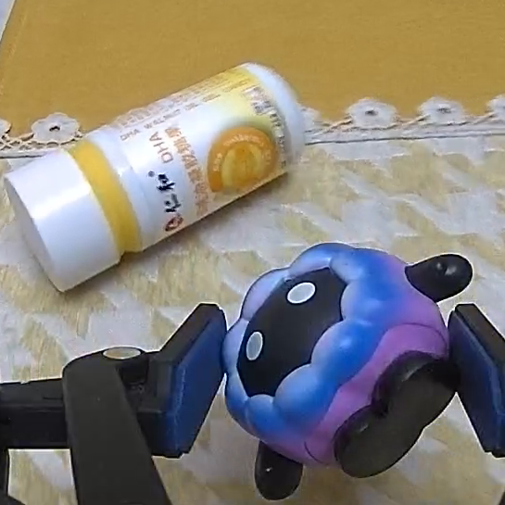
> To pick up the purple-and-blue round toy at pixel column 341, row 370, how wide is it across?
Around 4.6 centimeters.
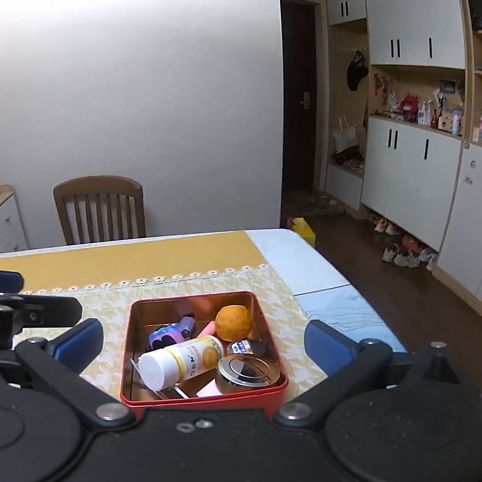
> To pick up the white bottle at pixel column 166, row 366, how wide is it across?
Around 4.2 centimeters.
